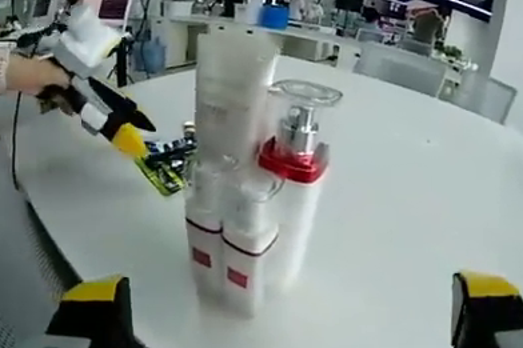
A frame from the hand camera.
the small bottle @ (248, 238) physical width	1.2 in.
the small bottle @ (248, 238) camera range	5.8 in.
